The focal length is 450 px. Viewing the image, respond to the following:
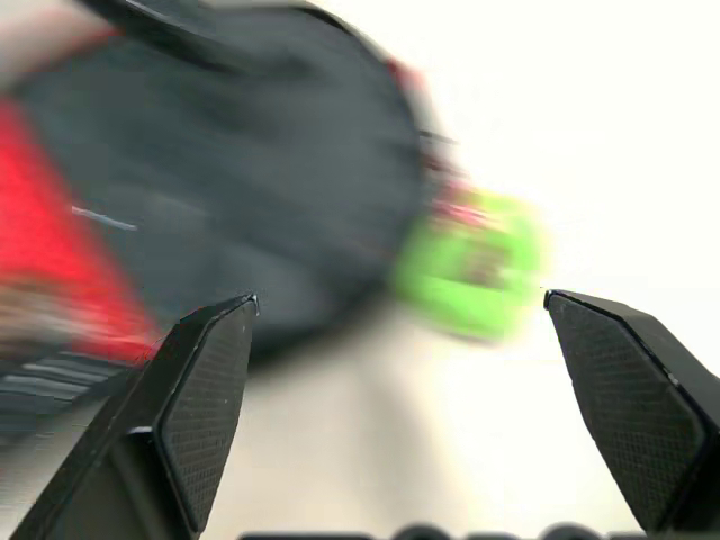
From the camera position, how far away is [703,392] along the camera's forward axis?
2.42 inches

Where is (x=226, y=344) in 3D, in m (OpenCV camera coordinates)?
(-0.024, 0.014, 0.084)

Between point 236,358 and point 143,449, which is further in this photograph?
point 236,358

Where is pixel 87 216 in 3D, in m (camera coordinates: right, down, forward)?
(-0.114, -0.023, 0.188)

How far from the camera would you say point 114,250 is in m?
0.185

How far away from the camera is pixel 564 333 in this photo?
0.098 m

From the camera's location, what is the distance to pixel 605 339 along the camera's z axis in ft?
0.263

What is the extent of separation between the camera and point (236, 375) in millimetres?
91

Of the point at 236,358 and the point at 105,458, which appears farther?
the point at 236,358

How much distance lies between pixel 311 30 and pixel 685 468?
248 mm

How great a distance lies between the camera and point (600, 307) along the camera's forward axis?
0.083 m

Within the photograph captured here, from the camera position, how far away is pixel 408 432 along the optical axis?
18.4cm

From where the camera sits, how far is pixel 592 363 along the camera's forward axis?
8.5cm

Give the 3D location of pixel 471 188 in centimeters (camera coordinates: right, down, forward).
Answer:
(6.1, -4.2, 22.9)

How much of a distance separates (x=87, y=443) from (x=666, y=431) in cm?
8.0

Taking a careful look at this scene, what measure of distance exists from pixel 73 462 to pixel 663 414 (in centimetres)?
8.1

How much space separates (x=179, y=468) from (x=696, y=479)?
72 mm

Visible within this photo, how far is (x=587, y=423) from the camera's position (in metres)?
0.087

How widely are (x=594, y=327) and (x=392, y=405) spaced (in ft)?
0.384
